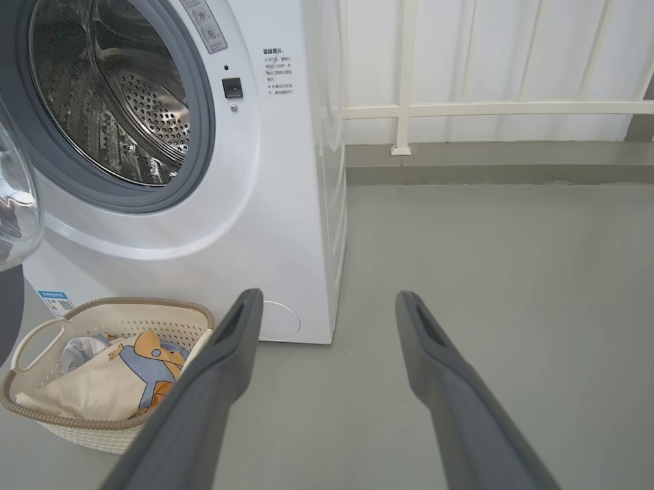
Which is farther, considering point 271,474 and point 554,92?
point 554,92

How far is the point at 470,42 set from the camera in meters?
0.992

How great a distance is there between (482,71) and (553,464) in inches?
42.02

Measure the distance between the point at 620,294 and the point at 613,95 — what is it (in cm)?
76.2

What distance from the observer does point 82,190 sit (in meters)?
0.486

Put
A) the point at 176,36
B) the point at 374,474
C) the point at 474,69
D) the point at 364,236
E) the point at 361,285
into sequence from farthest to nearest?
the point at 474,69 → the point at 364,236 → the point at 361,285 → the point at 374,474 → the point at 176,36

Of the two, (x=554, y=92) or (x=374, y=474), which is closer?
(x=374, y=474)

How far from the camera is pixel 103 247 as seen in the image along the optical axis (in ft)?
1.731

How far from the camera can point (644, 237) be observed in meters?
0.829

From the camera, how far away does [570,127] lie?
3.913 ft

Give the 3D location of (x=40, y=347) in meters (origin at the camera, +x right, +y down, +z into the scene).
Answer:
(-0.442, 0.158, 0.498)

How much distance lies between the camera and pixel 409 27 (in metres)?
0.987

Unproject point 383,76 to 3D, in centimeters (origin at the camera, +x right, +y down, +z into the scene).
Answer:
(18.2, -55.1, 110.4)

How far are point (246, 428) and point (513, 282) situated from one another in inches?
23.48

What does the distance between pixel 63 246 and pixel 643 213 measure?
1361 mm

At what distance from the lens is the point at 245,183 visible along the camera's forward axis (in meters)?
0.441

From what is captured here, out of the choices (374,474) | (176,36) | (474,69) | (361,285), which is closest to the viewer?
(176,36)

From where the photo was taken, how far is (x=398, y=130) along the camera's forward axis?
115.1 centimetres

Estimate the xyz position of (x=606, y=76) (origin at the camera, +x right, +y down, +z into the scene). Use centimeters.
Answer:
(86.4, -52.3, 103.2)

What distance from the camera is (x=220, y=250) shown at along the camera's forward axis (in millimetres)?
496

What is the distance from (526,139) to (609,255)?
0.615 m

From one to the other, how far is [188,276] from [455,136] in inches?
43.58

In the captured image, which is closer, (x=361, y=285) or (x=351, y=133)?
(x=361, y=285)
